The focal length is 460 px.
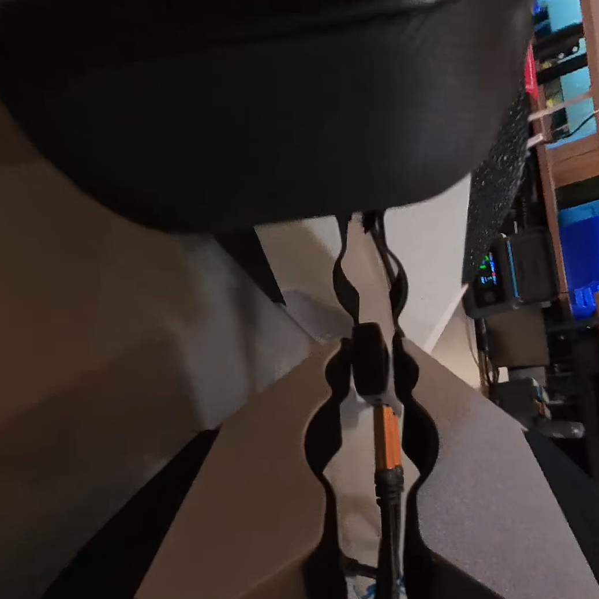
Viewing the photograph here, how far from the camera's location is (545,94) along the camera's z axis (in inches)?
54.55

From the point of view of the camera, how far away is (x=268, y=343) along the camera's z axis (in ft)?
0.593

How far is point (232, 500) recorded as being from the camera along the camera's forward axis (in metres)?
0.078

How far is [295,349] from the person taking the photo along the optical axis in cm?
19.5

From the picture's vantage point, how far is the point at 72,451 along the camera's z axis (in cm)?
11.1

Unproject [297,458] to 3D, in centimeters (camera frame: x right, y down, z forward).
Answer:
(0.0, 3.1, 8.5)

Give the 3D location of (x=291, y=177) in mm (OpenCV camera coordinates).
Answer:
(0, -11, 49)

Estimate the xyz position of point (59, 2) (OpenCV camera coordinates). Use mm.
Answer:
(-17, -20, 42)

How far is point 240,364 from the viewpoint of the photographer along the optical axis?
0.541 ft

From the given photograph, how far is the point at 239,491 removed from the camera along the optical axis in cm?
8.0

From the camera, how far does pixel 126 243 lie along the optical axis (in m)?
0.141

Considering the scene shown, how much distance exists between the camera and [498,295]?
438mm

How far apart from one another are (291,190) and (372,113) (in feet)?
0.037
